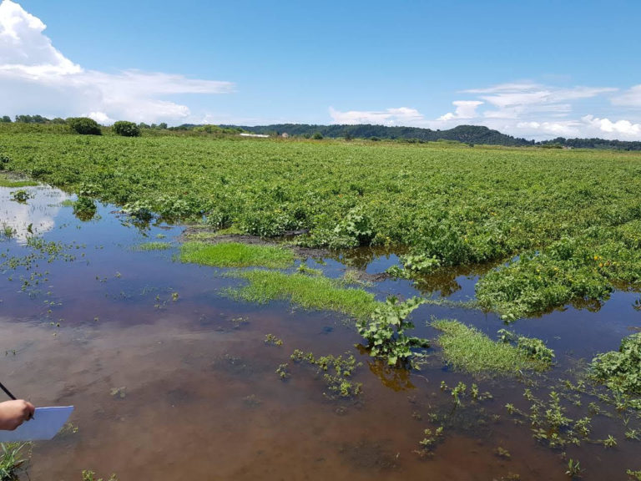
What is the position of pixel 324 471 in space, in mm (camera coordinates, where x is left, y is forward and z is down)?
(-47, 5078, 2861)

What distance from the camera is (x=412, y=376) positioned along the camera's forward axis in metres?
7.08

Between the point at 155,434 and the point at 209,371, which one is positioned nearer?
the point at 155,434

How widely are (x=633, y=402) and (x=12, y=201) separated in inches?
950

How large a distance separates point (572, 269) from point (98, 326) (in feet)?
39.1

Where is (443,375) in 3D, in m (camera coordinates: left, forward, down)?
(-2.13, 7.09, 2.33)

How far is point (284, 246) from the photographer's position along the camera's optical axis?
13.8m

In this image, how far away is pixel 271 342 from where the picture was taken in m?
7.82

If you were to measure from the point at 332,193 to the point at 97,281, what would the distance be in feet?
44.7

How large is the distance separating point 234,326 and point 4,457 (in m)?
4.12

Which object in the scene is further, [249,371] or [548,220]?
[548,220]

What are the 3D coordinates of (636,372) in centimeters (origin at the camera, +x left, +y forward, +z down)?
(-542, 703, 227)

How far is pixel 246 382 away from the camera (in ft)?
21.8

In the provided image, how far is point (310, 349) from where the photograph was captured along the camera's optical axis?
766 centimetres

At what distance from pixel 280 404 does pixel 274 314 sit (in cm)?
296

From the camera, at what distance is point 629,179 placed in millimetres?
34531

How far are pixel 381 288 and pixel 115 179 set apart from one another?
65.5 ft

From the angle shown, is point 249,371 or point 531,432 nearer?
point 531,432

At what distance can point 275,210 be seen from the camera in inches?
643

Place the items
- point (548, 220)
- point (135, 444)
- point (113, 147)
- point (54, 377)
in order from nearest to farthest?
point (135, 444) < point (54, 377) < point (548, 220) < point (113, 147)

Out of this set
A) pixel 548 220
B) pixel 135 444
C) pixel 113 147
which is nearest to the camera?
pixel 135 444

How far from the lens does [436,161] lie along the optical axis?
44.0 meters

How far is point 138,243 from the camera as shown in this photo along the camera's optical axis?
13.7 meters
